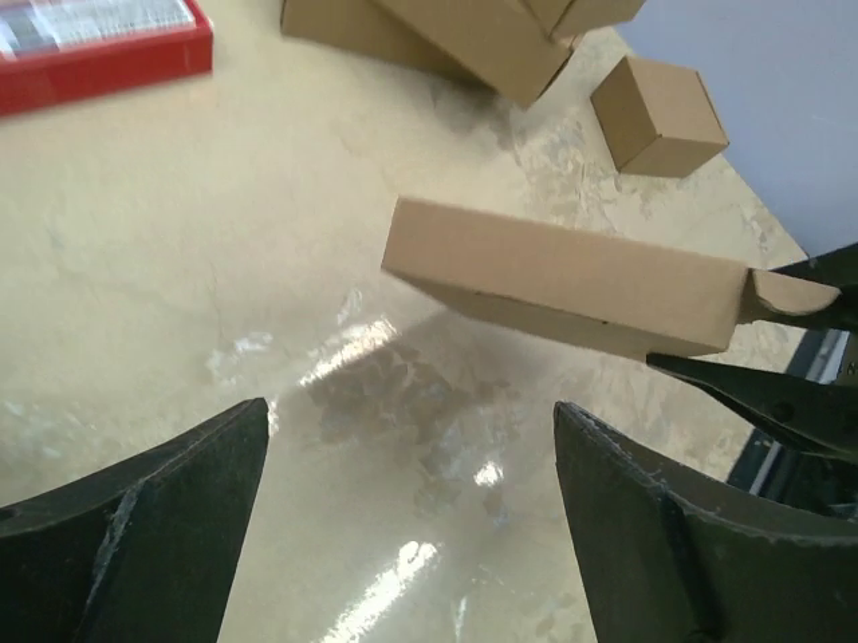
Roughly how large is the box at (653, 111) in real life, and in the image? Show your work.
Physical size ≈ 14.3 cm
Edges: (630, 58), (682, 175)
Apparent size = √((682 - 630)² + (175 - 58)²) = 128 px
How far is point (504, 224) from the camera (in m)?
0.195
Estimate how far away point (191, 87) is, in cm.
39.5
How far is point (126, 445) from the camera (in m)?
0.298
